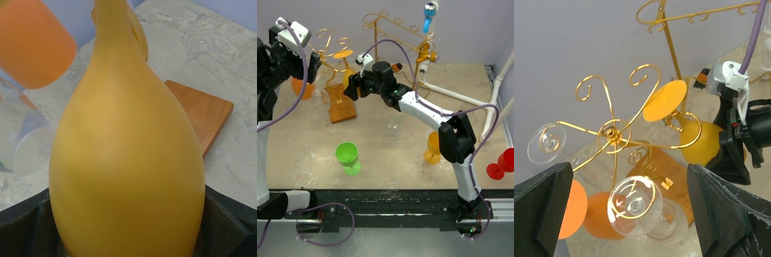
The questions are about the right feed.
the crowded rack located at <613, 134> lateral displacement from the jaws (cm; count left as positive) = +3
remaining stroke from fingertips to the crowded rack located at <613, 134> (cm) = 16
